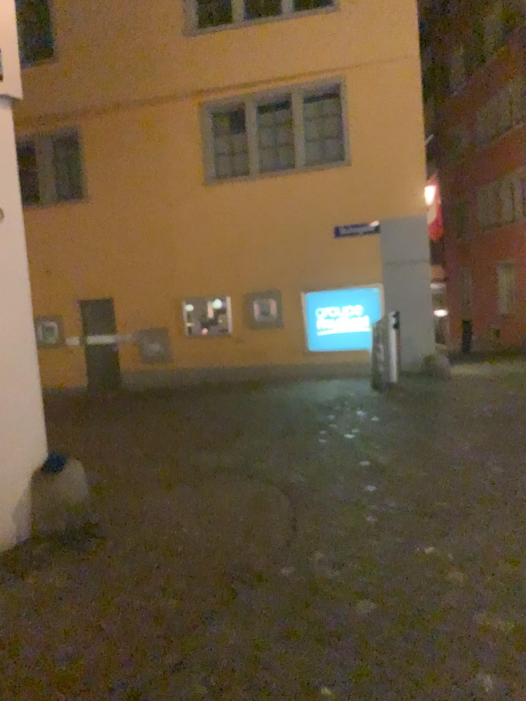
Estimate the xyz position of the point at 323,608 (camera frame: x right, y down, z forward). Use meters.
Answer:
(0.31, 1.32, 2.94)

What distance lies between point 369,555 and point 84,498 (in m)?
2.05

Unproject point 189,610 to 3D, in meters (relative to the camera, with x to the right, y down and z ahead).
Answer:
(-0.37, 1.38, 3.04)

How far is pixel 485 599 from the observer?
289cm

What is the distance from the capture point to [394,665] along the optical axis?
2.44 metres

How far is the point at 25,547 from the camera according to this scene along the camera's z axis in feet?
12.8

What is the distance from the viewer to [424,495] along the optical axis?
14.4 ft

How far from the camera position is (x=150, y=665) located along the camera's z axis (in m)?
2.63

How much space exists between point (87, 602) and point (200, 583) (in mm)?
608

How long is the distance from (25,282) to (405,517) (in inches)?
120

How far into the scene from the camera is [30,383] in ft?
13.5

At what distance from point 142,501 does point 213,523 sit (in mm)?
766

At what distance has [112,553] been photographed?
12.3ft

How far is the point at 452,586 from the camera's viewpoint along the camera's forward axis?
3.04 meters

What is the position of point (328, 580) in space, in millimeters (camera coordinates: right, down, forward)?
(364, 1295, 3225)

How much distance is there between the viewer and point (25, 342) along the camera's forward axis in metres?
4.07
